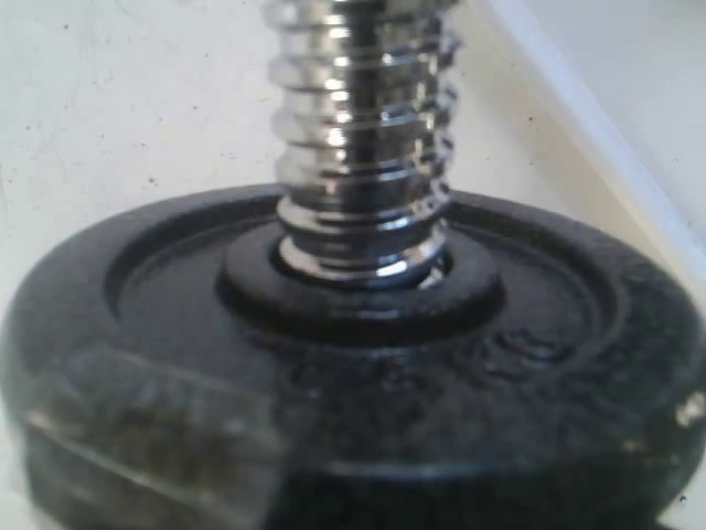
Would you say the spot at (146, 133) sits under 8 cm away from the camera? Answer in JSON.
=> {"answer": false}
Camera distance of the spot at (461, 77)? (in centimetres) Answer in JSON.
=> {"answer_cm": 18.9}
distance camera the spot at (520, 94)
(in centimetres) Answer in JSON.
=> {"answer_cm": 19.7}
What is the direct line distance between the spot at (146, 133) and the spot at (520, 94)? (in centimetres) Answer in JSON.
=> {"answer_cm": 12.8}
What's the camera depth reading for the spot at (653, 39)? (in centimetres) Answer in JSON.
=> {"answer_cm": 21.0}
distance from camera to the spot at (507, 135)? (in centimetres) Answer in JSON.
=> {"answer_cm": 19.7}
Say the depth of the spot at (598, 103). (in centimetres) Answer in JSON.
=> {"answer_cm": 20.4}
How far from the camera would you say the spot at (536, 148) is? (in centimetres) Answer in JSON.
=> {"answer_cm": 20.0}
